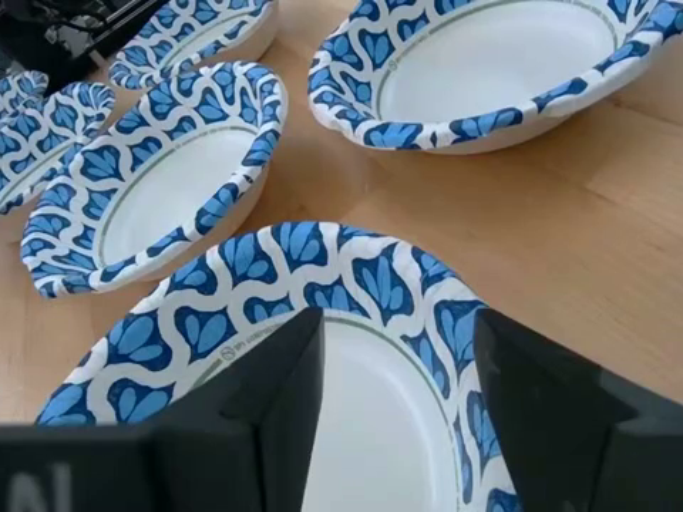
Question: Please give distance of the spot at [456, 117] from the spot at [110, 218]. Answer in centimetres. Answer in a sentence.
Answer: The distance from the spot at [456, 117] to the spot at [110, 218] is 23.0 cm.

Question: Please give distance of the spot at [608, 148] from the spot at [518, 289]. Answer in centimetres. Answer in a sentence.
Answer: The distance from the spot at [608, 148] to the spot at [518, 289] is 8.0 cm.

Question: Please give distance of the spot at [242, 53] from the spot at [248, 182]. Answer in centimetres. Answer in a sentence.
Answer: The distance from the spot at [242, 53] to the spot at [248, 182] is 20.9 cm.

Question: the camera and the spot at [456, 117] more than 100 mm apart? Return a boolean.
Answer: true

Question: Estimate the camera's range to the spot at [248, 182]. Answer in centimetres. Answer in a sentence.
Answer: The camera sees the spot at [248, 182] at a depth of 22.4 cm.

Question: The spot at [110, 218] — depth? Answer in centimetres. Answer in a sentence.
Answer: The camera sees the spot at [110, 218] at a depth of 31.3 cm.

